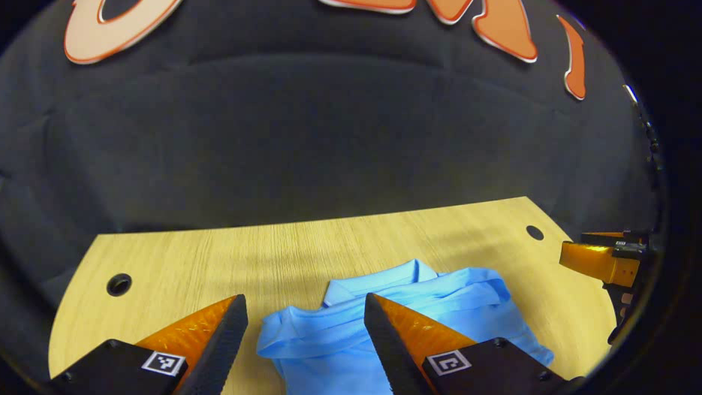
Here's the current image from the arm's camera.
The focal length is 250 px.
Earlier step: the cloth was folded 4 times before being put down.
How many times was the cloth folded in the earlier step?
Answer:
The cloth was folded 4 times.
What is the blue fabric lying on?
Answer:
A light wooden table
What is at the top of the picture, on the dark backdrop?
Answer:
Orange letters with pale edges
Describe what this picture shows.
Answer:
A gripper with black and orange fingers is over a light wooden table with a crumpled piece of blue fabric on it, in front of a dark backdrop with orange lettering.
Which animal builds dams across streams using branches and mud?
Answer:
The beaver
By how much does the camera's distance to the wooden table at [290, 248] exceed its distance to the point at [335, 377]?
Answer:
Roughly 0.184 m farther from the camera.
